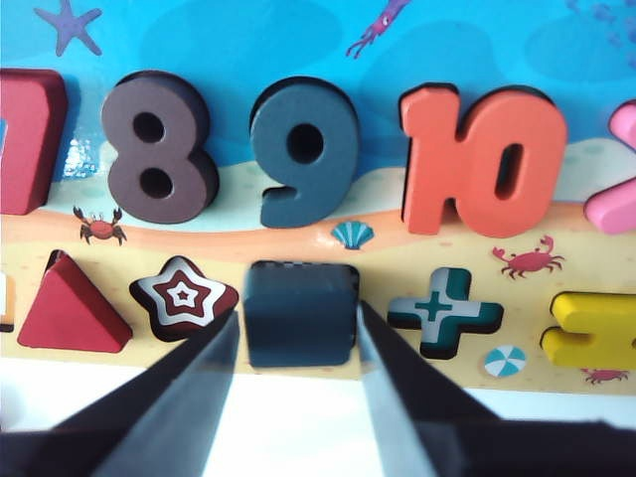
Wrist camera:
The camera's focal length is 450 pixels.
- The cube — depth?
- 12.5cm.
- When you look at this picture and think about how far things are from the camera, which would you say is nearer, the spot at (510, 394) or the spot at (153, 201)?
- The spot at (153, 201).
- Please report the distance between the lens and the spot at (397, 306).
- 14.5cm.
